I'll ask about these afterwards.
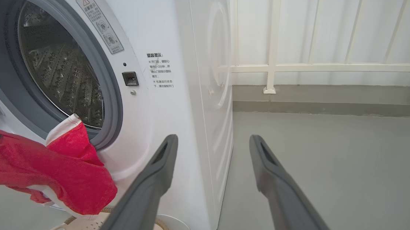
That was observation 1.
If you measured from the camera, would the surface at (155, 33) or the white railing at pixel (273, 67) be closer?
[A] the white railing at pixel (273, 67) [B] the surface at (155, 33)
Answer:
B
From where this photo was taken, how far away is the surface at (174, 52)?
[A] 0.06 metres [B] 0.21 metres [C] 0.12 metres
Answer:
B
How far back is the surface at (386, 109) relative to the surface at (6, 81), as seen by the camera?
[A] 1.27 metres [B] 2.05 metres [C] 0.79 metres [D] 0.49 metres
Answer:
D
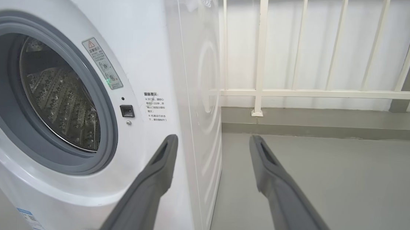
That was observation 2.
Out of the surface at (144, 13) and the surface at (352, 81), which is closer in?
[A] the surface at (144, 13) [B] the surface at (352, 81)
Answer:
A
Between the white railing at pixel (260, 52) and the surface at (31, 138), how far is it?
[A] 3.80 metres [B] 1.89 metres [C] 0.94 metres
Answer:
C
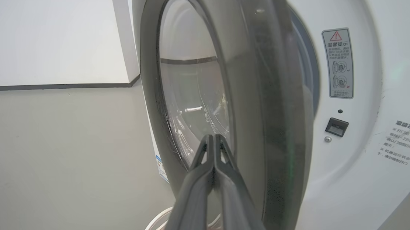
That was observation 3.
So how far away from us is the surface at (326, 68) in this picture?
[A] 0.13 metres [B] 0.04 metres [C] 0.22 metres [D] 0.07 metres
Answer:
C
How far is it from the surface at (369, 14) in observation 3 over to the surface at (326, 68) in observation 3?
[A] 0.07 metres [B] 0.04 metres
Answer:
A
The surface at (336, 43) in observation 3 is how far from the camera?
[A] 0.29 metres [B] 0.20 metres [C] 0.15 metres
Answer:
B
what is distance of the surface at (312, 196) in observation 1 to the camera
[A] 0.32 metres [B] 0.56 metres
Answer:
B
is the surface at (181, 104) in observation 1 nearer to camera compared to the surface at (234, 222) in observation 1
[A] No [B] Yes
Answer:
B
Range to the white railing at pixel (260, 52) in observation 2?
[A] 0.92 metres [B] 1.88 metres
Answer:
A
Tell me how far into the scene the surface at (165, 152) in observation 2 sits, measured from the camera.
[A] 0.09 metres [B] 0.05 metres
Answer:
A
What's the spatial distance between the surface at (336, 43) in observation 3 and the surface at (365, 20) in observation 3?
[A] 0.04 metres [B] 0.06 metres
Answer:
A
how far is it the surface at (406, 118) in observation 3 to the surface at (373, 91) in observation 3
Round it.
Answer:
0.04 metres
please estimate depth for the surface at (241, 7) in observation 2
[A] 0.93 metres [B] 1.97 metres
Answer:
A
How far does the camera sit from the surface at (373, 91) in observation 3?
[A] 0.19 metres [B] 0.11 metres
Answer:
A
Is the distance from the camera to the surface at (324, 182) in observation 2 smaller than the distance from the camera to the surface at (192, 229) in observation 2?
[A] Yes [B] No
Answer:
B
